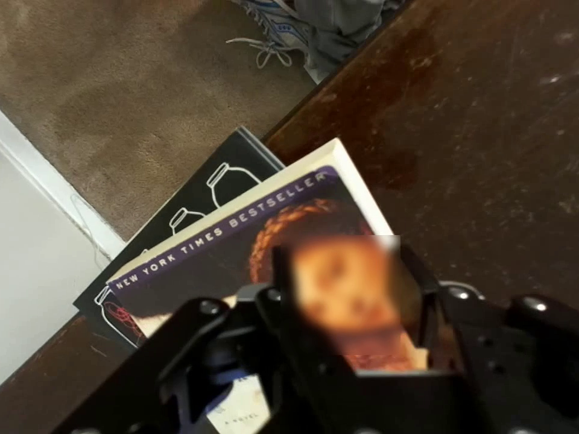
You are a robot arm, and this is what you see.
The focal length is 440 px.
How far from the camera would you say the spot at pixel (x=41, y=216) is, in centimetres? about 101.1 cm
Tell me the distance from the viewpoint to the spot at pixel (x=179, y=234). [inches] about 8.3 in
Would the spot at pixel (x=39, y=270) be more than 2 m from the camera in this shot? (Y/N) N
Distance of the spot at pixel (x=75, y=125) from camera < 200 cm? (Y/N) Y
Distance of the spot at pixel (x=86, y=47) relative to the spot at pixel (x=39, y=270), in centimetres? about 53.2 cm
